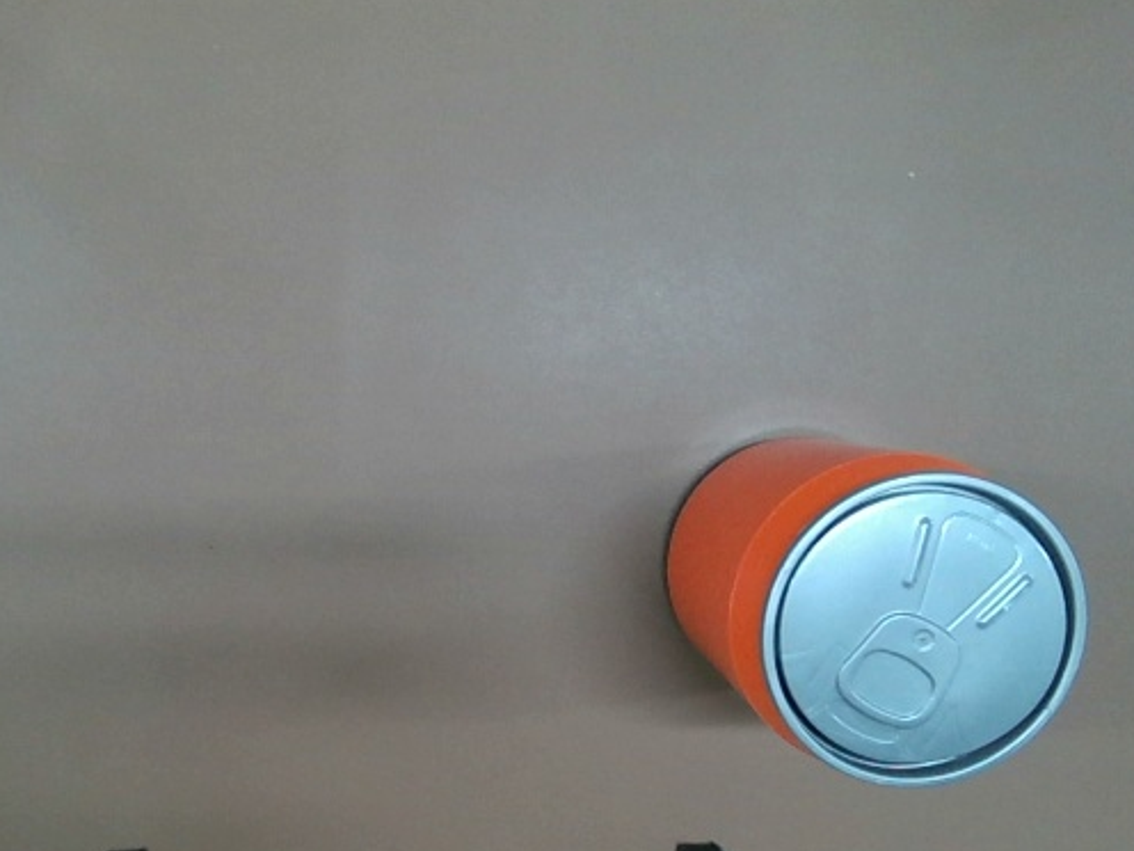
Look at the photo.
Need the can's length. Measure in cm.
24.5 centimeters
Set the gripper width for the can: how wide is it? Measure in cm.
16.2 centimeters
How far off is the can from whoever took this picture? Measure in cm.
44.0 centimeters
